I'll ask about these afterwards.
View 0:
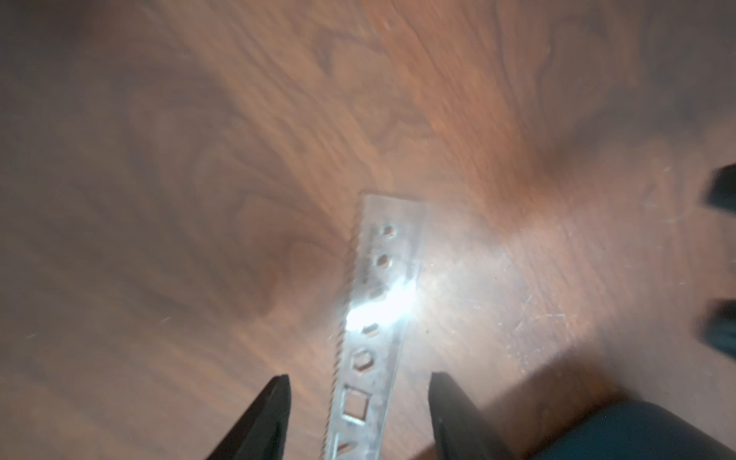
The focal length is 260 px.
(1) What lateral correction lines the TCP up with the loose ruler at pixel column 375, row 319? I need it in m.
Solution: 0.006 m right
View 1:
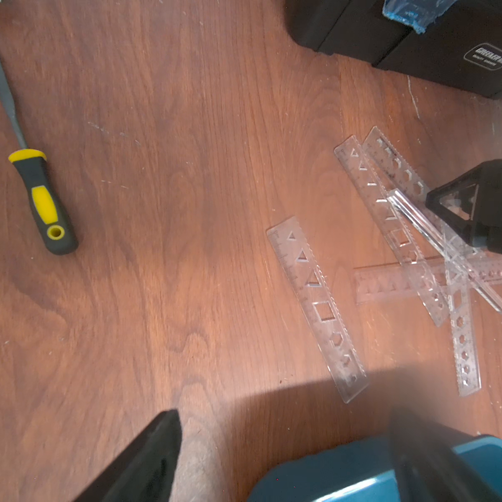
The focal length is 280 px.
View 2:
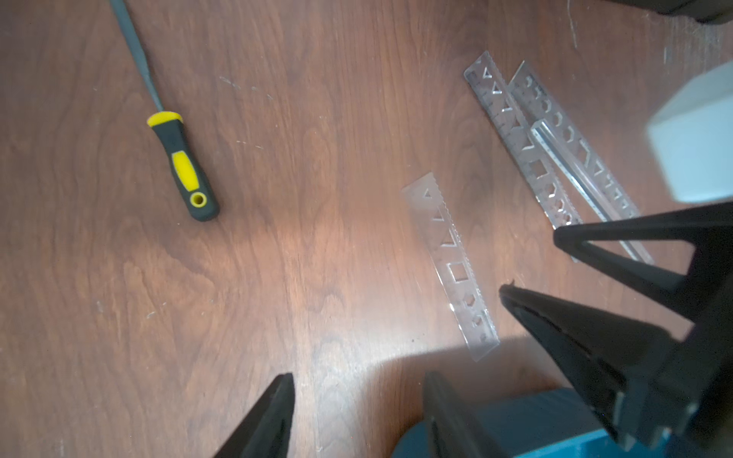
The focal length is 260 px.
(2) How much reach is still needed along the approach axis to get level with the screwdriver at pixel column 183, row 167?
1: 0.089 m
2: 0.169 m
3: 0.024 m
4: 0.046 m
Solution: 1
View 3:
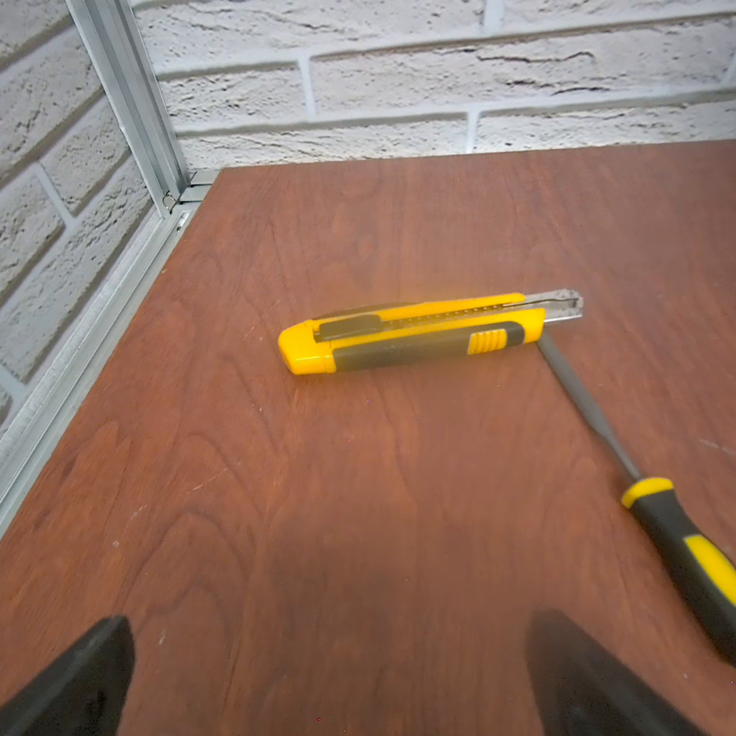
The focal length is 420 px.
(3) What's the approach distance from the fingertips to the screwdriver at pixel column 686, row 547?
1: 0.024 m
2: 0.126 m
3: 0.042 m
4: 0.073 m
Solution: 3
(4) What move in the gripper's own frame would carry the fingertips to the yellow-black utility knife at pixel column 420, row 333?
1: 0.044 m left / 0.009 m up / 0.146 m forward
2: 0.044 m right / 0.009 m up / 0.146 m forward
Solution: 2
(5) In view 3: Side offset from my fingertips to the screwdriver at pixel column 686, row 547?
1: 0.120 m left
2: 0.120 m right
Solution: 2
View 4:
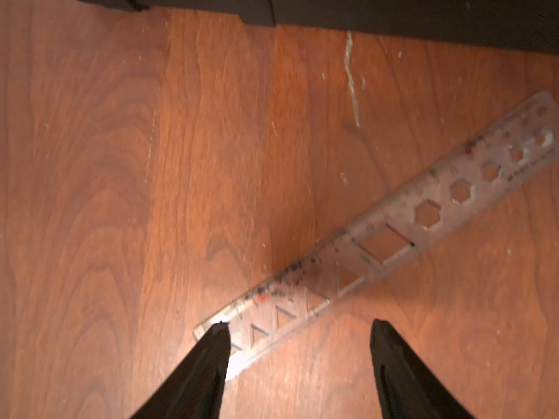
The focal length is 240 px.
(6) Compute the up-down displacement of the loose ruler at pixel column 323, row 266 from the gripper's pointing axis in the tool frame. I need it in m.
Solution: 0.004 m up
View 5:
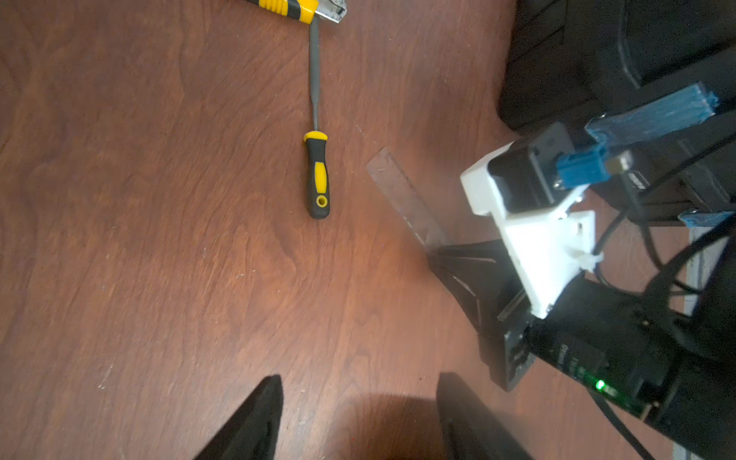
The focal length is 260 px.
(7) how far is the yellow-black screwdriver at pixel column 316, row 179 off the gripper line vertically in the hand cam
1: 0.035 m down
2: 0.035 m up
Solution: 2
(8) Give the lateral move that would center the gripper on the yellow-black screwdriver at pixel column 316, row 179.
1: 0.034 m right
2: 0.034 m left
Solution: 2
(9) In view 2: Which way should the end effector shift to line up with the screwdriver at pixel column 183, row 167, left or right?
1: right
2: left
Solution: 2
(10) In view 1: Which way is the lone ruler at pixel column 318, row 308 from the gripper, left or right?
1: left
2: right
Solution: 2
